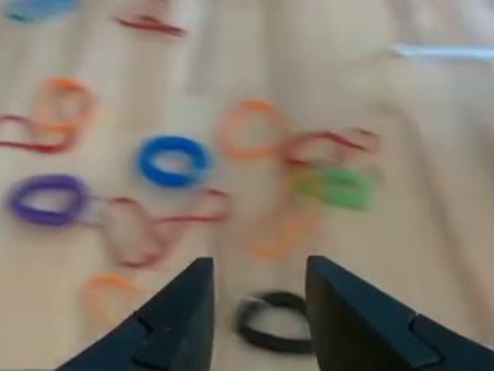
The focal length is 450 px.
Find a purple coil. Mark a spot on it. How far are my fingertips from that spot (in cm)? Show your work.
Where the fingertips would meet: pixel (269, 283), depth: about 10.9 cm
Purple coil: pixel (66, 183), depth: about 32.5 cm
Forward = object depth - fingertip depth = 32.5 - 10.9 = 21.6 cm
Right of the fingertips: about -12.7 cm
Down from the fingertips: about -3.6 cm
Distance = sqrt(forward^2 + right^2 + down^2) = sqrt(21.6^2 + (-12.7)^2 + (-3.6)^2) = 25.3 cm
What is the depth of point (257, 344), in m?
0.260
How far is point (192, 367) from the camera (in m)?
0.072
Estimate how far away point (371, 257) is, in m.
0.302
